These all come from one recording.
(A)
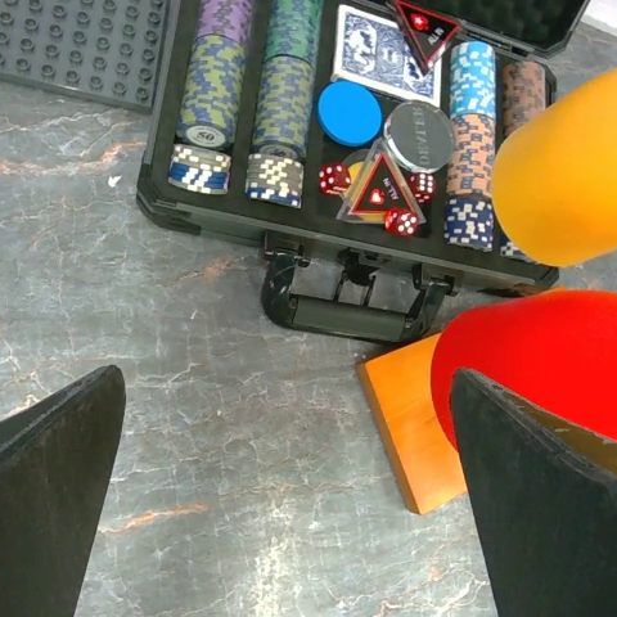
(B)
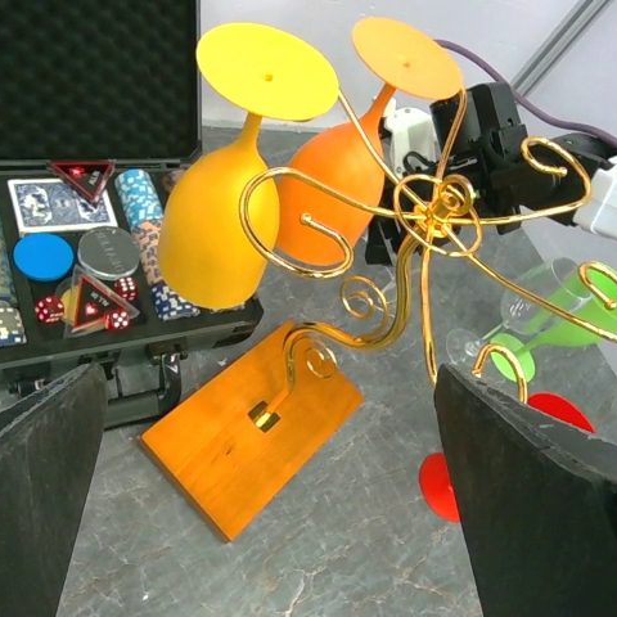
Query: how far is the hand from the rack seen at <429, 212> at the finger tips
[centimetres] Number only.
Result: 19.0
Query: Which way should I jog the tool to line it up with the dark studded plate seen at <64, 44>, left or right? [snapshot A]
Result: left
